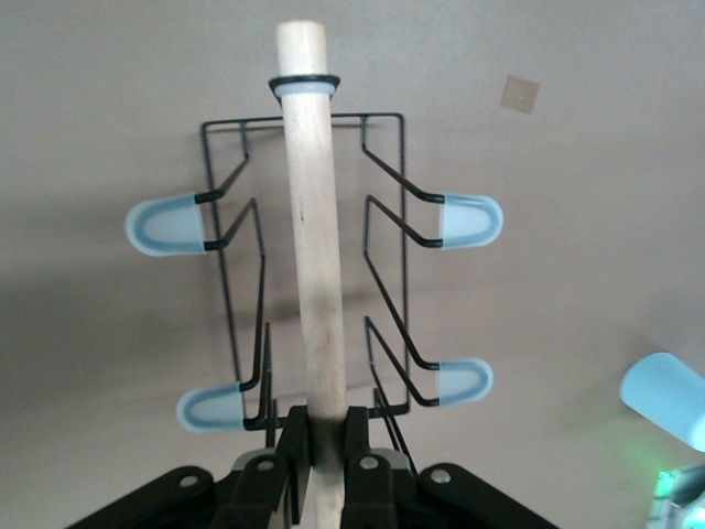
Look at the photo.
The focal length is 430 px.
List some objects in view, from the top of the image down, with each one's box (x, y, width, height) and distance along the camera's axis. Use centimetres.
beige square sticker: [500, 76, 40, 38], 34.0 cm
black wire rack: [196, 112, 249, 360], 21.7 cm
light blue cup: [620, 352, 85, 100], 45.4 cm

